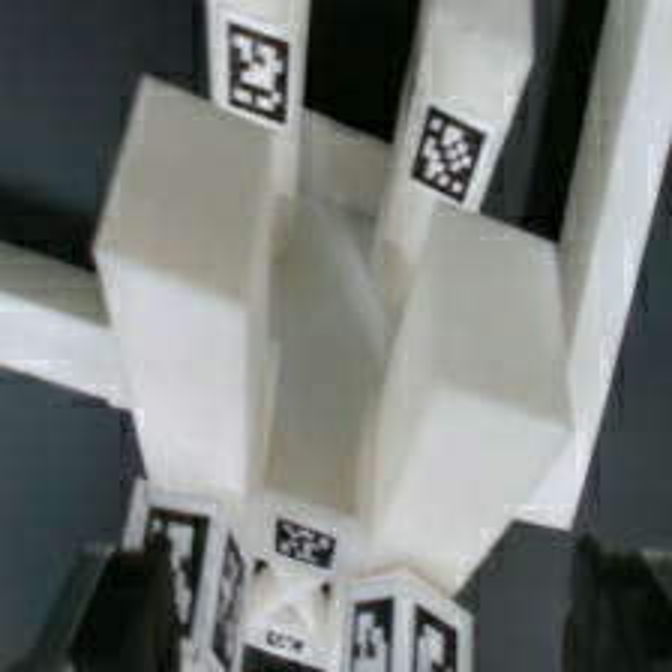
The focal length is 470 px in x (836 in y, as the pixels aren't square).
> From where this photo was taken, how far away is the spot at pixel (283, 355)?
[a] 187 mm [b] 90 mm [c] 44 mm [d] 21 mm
[a]
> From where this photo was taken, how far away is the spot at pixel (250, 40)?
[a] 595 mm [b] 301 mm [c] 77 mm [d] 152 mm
[d]
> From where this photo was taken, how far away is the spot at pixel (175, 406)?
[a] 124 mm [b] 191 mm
[a]
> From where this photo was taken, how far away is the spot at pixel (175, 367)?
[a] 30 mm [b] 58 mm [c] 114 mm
[c]
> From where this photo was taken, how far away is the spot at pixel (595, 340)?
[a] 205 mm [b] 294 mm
[a]
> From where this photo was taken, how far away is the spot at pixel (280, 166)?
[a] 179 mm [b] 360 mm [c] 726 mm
[a]
